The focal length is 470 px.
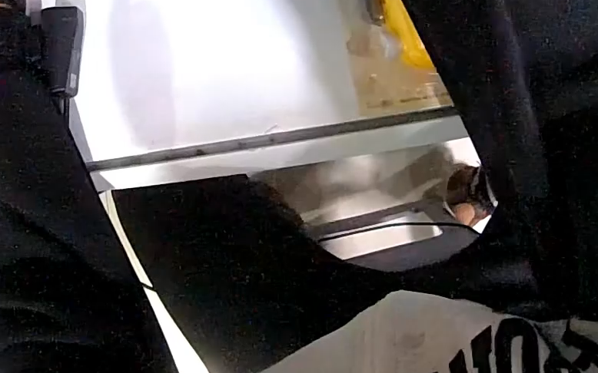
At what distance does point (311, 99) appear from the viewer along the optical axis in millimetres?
331

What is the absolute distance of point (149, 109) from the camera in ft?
1.117

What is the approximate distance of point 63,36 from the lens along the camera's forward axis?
313mm

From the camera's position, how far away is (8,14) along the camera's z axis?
29.4 centimetres

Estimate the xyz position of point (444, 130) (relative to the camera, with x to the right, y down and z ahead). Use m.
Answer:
(0.115, -0.041, 0.357)

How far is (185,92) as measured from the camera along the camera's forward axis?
0.338 metres

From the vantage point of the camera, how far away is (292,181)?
3.594 ft

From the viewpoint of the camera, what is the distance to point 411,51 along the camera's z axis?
28.3cm

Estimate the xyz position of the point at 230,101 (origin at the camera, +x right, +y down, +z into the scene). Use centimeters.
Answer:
(-5.0, -6.2, 33.7)

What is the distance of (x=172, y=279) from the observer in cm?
51.5

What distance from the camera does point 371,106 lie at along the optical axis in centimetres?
33.2

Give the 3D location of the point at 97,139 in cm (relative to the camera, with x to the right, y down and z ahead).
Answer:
(-15.4, -3.4, 34.0)
